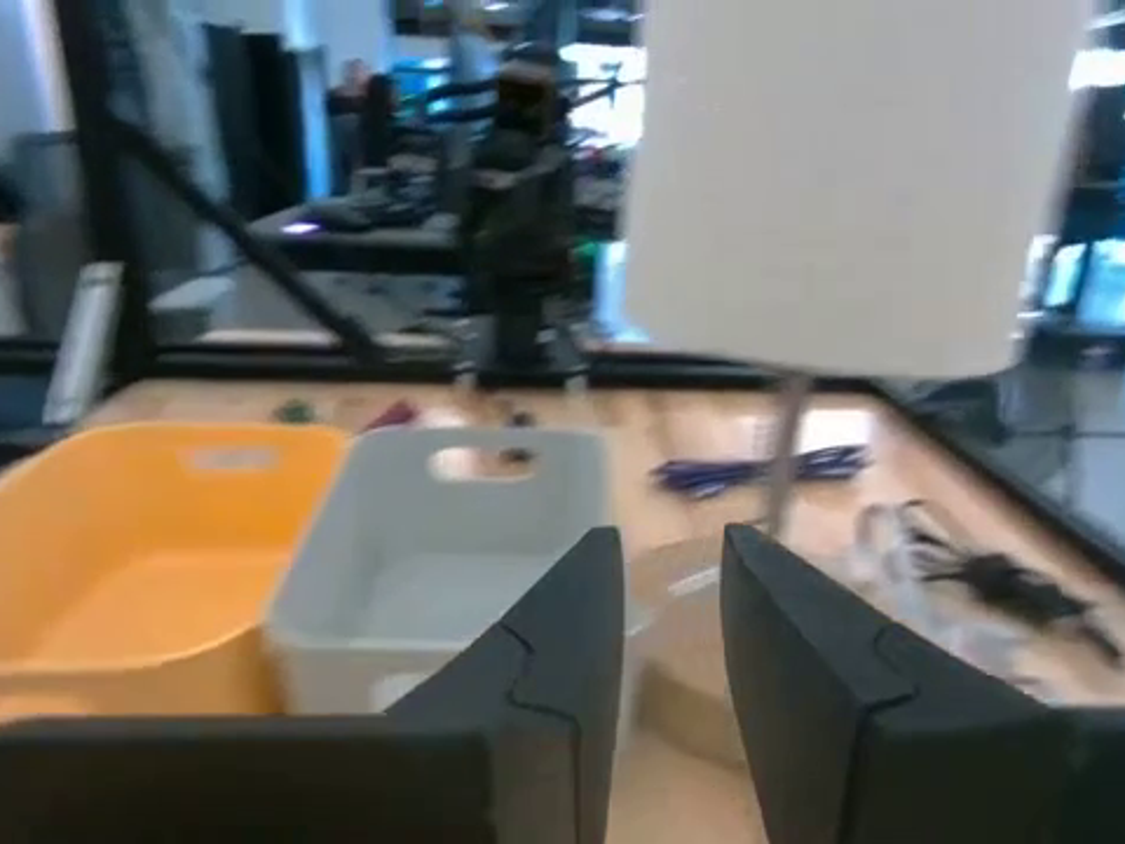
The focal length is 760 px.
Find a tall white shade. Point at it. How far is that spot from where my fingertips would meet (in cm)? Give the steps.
Where the fingertips would meet: at (677, 555), depth ≈ 10.9 cm
Tall white shade: at (847, 162), depth ≈ 22.9 cm
Ahead = object depth − fingertip depth = 22.9 − 10.9 = 12.0 cm
Right of the fingertips ≈ 6.3 cm
Down from the fingertips ≈ -9.9 cm
Straight-line distance = √(ahead² + right² + down²) = √(12.0² + 6.3² + (-9.9)²) = 16.8 cm
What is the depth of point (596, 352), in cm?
80.4
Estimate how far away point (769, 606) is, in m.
0.084
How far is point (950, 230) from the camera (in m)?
0.234
